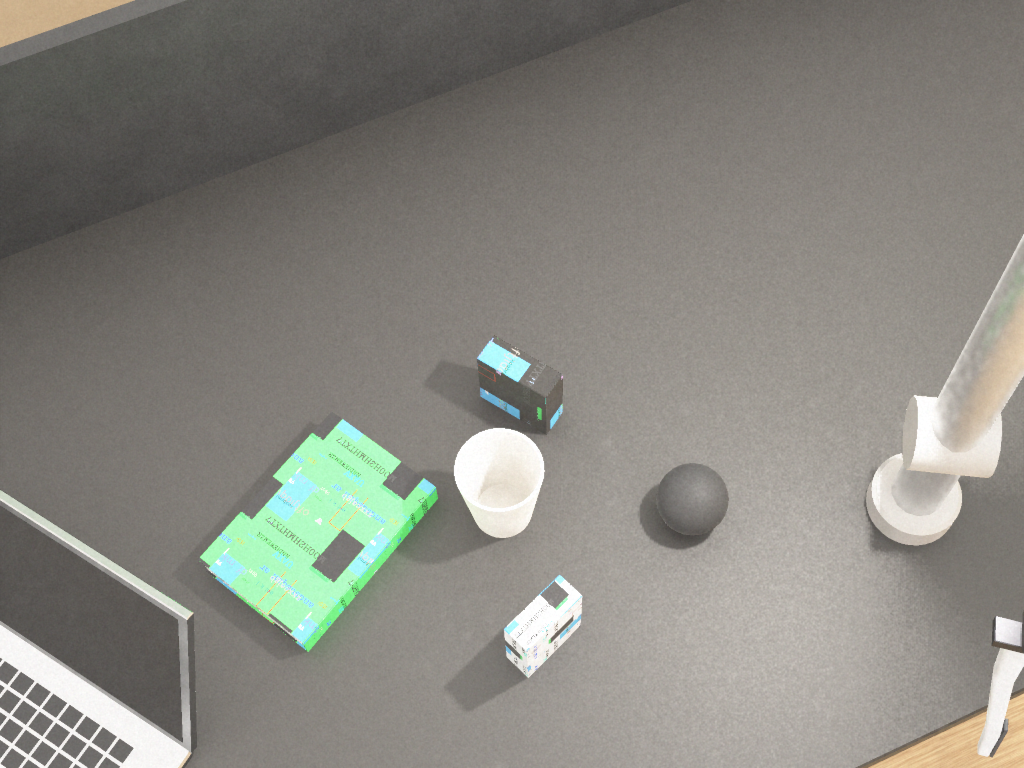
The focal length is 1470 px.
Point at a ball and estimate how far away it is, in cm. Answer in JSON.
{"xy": [692, 499], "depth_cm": 133.0}
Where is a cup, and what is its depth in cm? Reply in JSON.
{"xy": [500, 480], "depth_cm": 139.9}
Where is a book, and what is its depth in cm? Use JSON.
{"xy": [319, 530], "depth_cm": 136.2}
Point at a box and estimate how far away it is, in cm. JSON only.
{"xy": [543, 626], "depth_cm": 125.5}
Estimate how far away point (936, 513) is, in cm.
134.9
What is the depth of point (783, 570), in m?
1.36
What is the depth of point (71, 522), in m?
1.40
